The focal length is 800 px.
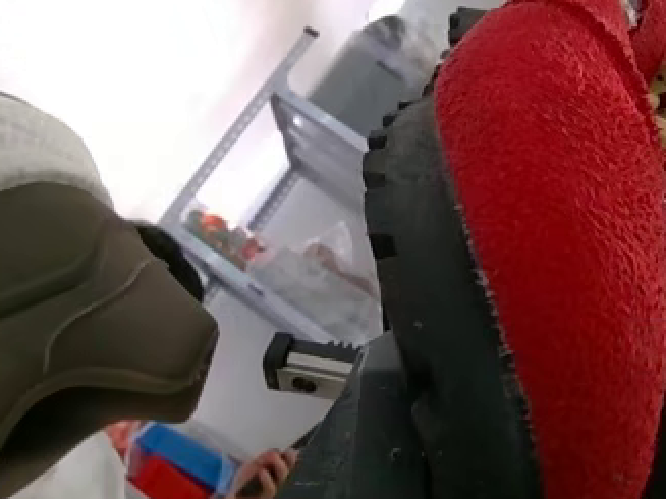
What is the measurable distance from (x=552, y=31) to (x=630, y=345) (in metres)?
0.030

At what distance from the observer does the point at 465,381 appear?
0.205 ft

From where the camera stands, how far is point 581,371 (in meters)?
0.059

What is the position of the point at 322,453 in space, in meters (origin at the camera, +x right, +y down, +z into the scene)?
(-0.001, 0.018, 0.071)

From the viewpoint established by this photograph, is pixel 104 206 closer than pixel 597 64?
No

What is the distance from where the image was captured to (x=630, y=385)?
0.060m

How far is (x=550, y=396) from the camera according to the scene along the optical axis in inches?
2.34

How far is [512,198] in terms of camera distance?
0.210 feet

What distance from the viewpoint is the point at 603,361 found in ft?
0.195

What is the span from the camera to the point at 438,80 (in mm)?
77

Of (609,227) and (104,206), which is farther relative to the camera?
(104,206)

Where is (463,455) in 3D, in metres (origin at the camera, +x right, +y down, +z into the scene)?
(0.010, 0.016, 0.062)

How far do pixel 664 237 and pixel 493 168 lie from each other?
0.66 inches

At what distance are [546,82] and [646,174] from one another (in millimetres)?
12

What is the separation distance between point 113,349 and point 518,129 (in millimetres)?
166

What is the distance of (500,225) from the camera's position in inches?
2.50

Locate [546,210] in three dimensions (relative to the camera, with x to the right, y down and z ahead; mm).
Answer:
(17, -3, 63)

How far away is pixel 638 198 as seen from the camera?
0.216 feet

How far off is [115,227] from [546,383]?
191mm

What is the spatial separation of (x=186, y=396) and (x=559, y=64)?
0.172 metres
